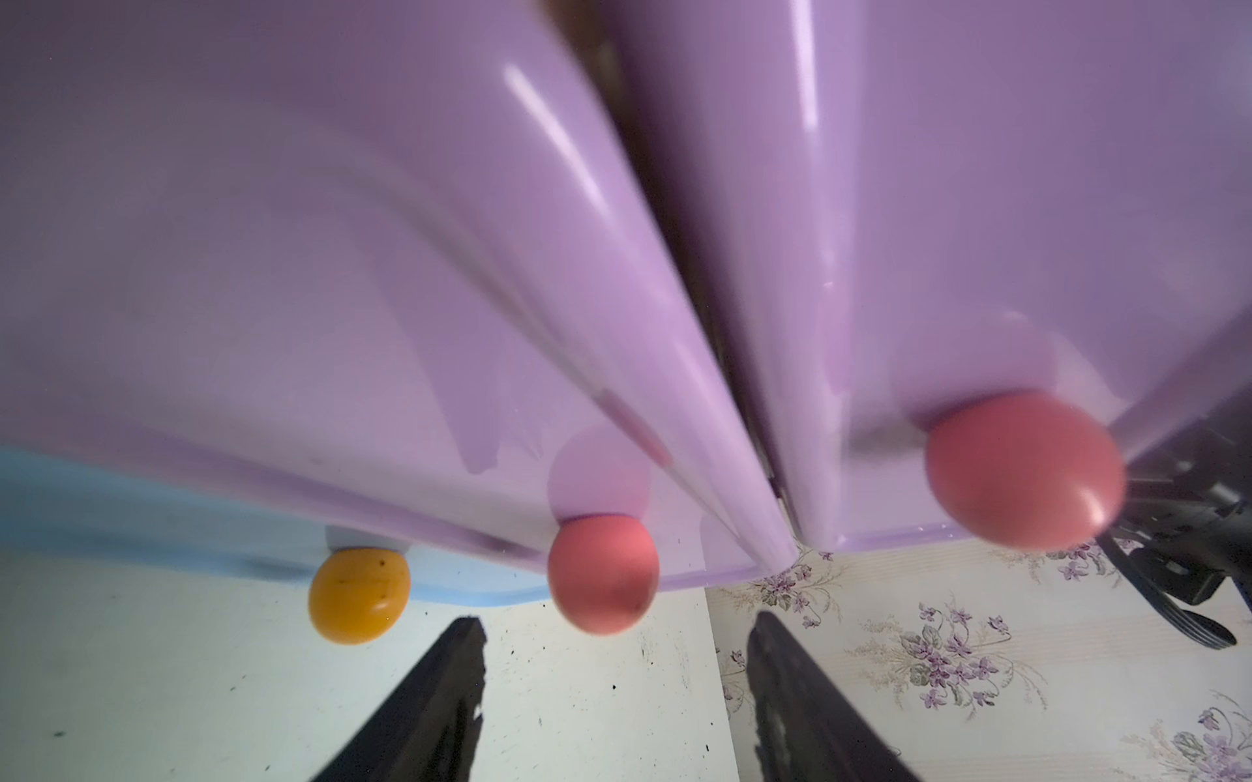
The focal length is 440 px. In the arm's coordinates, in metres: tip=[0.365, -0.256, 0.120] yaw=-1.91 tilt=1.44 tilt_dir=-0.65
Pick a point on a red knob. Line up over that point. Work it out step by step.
Red knob: pixel (1024, 463)
Going straight down, the gripper lands at: (264, 687)
Error right in the image ≈ -0.023 m (as if seen from straight overhead; perspective puts the point's pixel right of the landing spot)
Error up in the image ≈ 0.006 m
Image right, in the arm's axes = (cos(yaw), sin(yaw)) = (cos(-1.91), sin(-1.91)) = (-0.333, -0.943)
Image up, in the arm's axes = (-sin(yaw), cos(yaw)) = (0.943, -0.333)
Move = error right · image right + error up · image up = -0.023 · (-0.333, -0.943) + 0.006 · (0.943, -0.333) = (0.013, 0.020) m
Goal = tip + move = (0.365, -0.256) + (0.013, 0.020) = (0.378, -0.236) m
Distance to move = √(0.013² + 0.020²) = 0.024 m
Lined up to begin with (within 0.02 m)? 0.024 ≥ 0.02, so no
